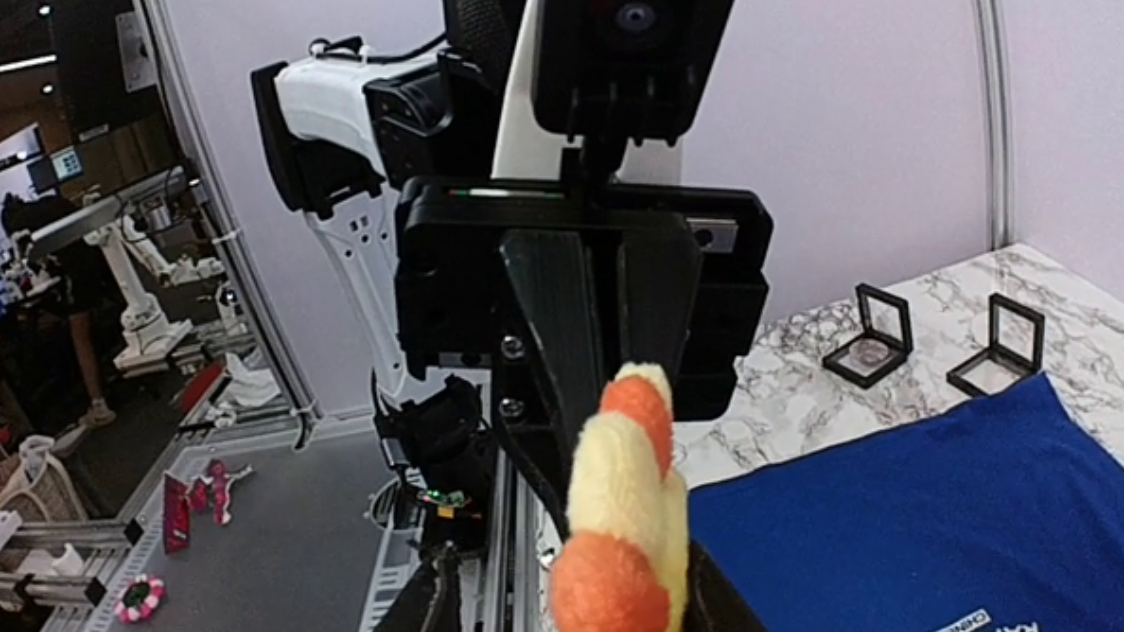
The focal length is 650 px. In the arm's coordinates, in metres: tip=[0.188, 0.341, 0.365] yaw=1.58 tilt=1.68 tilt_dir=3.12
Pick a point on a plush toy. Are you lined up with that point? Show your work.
Plush toy: pixel (619, 576)
Spot straight below the gripper: below the picture
Gap right in the picture ≈ 0.013 m
Gap up in the picture ≈ -0.026 m (measured in the arm's xy plane; from this camera angle, the point appears above the landing spot)
Picture right, in the arm's axes = (cos(yaw), sin(yaw)) = (cos(1.58), sin(1.58)) = (-0.009, 1.000)
Picture up, in the arm's axes = (-sin(yaw), cos(yaw)) = (-1.000, -0.009)
Move = gap right * picture right + gap up * picture up = 0.013 * (-0.009, 1.000) + (-0.026) * (-1.000, -0.009) = (0.026, 0.013) m
Target = tip + move = (0.188, 0.341) + (0.026, 0.013) = (0.214, 0.354) m
Length of the move = sqrt(0.026^2 + 0.013^2) = 0.029 m
Lined up (within 0.02 m)? 0.029 >= 0.02, so no
